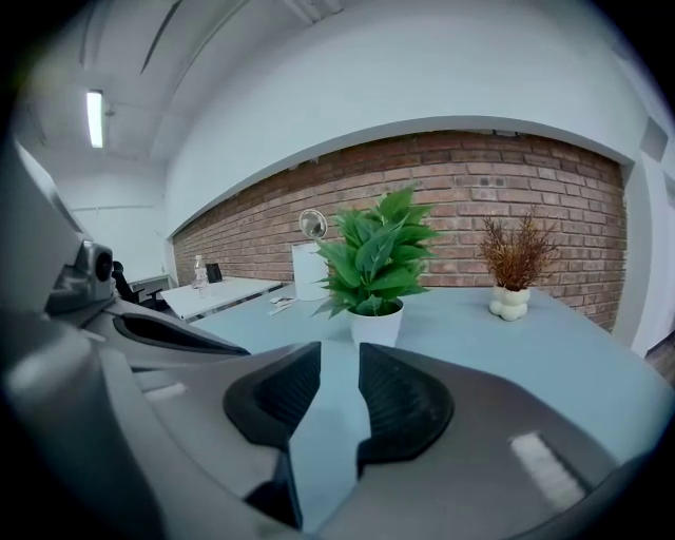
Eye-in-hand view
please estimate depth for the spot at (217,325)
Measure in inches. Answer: 15.8 in.
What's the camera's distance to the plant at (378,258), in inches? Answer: 8.2 in.
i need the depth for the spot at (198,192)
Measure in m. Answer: 1.101 m.
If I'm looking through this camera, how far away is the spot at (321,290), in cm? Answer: 58.9 cm.
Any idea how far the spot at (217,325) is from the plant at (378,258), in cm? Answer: 50.2 cm.
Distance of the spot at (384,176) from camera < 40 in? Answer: Yes.
